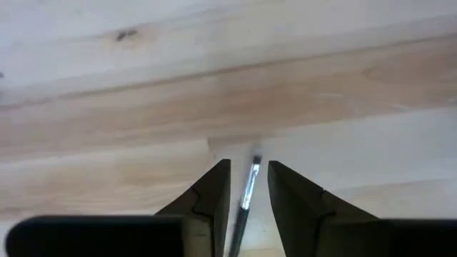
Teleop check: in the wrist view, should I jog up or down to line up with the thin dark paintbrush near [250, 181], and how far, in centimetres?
2.3 centimetres down
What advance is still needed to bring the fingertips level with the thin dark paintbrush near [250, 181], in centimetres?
Roughly 2.5 centimetres
